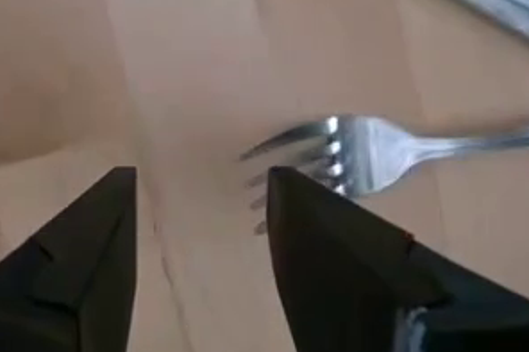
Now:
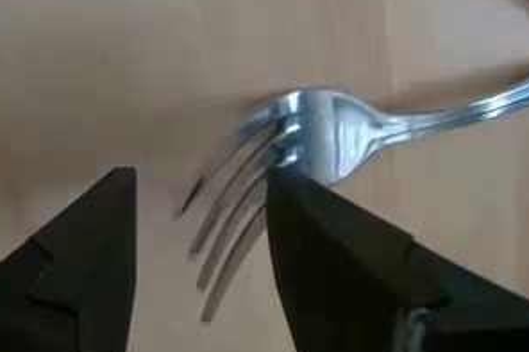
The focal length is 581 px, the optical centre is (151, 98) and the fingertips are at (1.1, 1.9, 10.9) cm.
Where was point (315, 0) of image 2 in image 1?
[352, 53]
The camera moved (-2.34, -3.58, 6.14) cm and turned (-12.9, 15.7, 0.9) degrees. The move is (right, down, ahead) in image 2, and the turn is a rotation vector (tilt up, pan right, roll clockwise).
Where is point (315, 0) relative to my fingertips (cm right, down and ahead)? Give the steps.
Match in image 1: (352, 53)
Lens distortion: small
With the camera's turn undone = (352, 53) rotated by (12.9, -15.7, -0.9) degrees = (188, -80)
Disparity in x = 188 − 315 = -127 px
Pixels from centre = 188 − 151 = 37 px
Depth = (focal length × move right − pixels from centre × move ahead) / disparity = (581 × (-2.34) − 37 × 6.14) / (-127) = (-1359.54 − 227.18) / (-127) = -1586.72 / (-127) = 12.5 cm
Right of the camera = (x − centre x) × depth / focal length = (315 − 151) × 12.5 / 581 = 3.5 cm
Down from the camera = (y − centre y) × depth / focal length = (0 − 98) × 12.5 / 581 = -2.1 cm
Offset = (right, down, depth) − fingertips = (3.5, -2.1, 12.5) − (1.1, 1.9, 10.9) = (2.4, -4.0, 1.6) cm
Between the fingers? no
